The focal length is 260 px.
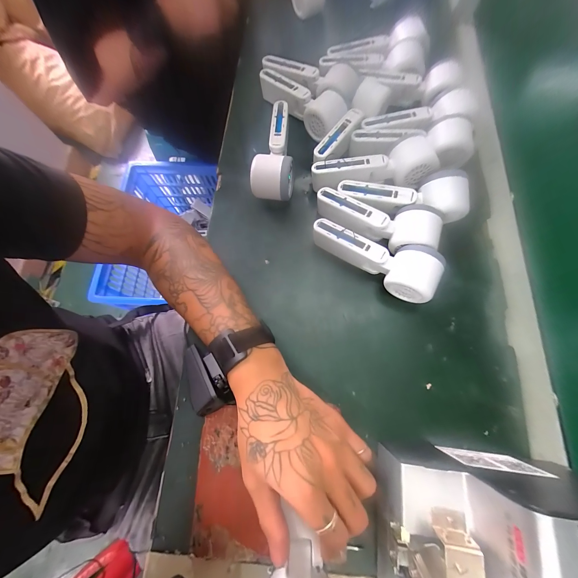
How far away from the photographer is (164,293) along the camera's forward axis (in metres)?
0.305

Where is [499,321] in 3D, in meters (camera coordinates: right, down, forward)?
(0.263, 0.040, 0.325)

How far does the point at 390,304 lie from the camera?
0.343m

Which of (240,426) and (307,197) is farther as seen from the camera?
(307,197)

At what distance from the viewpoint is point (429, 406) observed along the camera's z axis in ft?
1.005

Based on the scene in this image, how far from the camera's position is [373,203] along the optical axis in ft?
1.161

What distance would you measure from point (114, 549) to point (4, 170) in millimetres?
1037

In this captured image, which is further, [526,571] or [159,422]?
[159,422]

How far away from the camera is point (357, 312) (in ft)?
1.122

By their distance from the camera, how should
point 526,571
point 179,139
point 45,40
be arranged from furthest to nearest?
point 45,40 → point 179,139 → point 526,571

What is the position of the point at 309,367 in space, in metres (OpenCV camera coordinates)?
(0.026, 0.099, 0.329)

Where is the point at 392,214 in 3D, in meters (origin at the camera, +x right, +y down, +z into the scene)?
(0.144, -0.104, 0.363)

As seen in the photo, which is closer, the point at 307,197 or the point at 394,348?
the point at 394,348

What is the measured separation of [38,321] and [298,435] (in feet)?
0.884

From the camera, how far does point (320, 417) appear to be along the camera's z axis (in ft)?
0.782

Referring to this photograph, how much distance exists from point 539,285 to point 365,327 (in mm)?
1300

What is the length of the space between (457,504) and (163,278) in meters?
0.348

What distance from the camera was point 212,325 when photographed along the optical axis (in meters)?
0.268

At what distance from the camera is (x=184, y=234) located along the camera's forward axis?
0.311 meters

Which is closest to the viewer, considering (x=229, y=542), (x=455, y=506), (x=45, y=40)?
(x=455, y=506)

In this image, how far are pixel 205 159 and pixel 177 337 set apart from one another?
0.580 metres

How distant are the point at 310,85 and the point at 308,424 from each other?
0.482m

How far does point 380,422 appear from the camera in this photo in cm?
30.0
